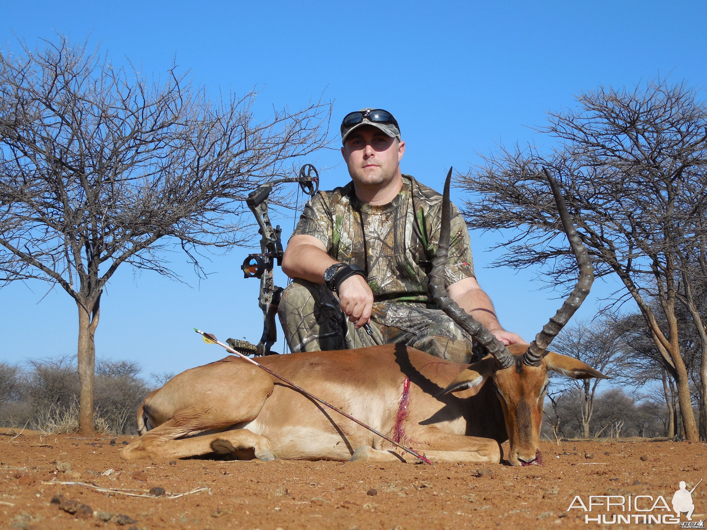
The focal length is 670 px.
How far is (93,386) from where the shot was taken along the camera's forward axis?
1005cm

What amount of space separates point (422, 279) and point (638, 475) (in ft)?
8.55

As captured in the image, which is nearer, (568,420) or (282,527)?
(282,527)

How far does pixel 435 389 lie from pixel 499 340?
24.7 inches

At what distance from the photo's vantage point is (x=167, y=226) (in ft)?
34.6

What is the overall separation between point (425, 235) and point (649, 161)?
334 inches

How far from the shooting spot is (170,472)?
3.78 meters

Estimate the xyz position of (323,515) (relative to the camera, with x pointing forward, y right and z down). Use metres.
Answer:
(2.59, -0.12, 0.97)

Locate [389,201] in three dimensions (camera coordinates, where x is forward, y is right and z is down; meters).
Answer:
(6.12, 0.33, -0.58)

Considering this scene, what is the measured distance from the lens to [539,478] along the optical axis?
3502mm

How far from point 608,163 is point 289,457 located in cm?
996

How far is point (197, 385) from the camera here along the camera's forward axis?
4.83 metres

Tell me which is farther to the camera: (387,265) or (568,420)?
(568,420)

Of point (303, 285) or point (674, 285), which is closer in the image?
point (303, 285)

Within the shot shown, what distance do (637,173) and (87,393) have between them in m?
10.3

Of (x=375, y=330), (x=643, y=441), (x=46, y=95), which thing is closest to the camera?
(x=375, y=330)

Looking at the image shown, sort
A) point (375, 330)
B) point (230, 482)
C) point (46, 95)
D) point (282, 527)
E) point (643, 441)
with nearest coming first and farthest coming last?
point (282, 527), point (230, 482), point (375, 330), point (46, 95), point (643, 441)

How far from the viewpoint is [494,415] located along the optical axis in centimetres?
469

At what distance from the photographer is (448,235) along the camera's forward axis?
446 centimetres

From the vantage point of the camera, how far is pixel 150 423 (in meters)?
5.09

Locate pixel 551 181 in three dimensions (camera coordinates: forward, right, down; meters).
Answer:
(4.36, 1.30, -0.55)

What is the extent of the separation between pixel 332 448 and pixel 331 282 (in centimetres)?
119

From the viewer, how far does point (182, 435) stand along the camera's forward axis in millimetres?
4754
